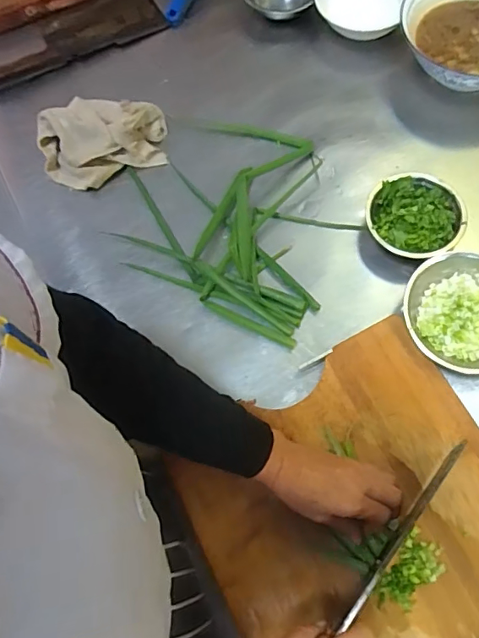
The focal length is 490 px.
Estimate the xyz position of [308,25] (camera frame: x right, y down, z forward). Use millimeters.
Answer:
(120, -483, 809)

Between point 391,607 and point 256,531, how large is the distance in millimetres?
154

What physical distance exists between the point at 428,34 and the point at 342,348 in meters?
0.506

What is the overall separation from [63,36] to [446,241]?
0.708m

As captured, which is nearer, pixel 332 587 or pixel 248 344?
pixel 332 587

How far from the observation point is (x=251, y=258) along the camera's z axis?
0.632m

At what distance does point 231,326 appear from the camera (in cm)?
62.5

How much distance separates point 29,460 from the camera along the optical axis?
0.232 meters

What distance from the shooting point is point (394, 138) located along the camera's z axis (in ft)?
2.304

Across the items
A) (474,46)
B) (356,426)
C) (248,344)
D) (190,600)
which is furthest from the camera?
(474,46)

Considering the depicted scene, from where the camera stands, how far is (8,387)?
0.785 feet

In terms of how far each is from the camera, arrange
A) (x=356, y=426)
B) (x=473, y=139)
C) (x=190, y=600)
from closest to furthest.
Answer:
(x=190, y=600) < (x=356, y=426) < (x=473, y=139)

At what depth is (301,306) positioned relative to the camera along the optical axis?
1.976 feet

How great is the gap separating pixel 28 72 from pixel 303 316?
0.622 metres

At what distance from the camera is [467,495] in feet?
1.633

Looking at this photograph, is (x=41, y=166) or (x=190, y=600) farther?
(x=41, y=166)

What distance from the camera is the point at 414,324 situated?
0.567 metres

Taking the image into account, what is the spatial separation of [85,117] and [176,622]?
0.655m

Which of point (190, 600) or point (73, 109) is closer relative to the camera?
point (190, 600)

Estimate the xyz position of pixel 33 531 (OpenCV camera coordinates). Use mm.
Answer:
(-84, 89, 218)

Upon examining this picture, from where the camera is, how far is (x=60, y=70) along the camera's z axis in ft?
2.768

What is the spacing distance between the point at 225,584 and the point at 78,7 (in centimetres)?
94.9

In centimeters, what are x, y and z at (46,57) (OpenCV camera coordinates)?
(-30.4, -42.4, 84.7)
